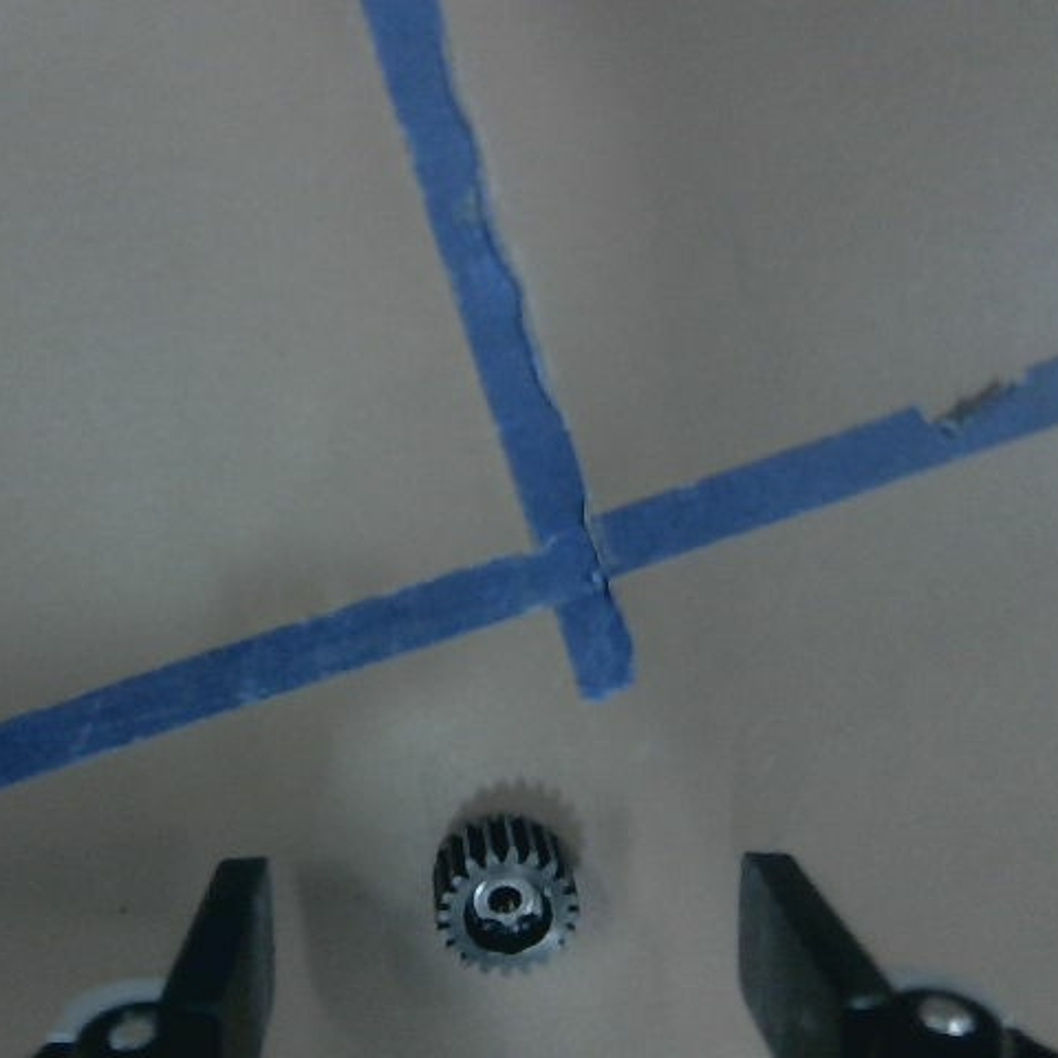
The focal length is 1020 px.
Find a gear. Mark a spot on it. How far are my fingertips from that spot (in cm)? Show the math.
Where the fingertips would meet: pixel (501, 899), depth ≈ 16.0 cm
Gear: pixel (508, 893), depth ≈ 16.0 cm
Ahead = object depth - fingertip depth = 16.0 - 16.0 = 0.0 cm
Right of the fingertips ≈ 0.1 cm
Down from the fingertips ≈ -0.1 cm
Straight-line distance = sqrt(ahead^2 + right^2 + down^2) = sqrt(0.0^2 + 0.1^2 + (-0.1)^2) = 0.1 cm
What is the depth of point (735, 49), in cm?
13.7
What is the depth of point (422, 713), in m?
0.156
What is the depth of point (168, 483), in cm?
14.7
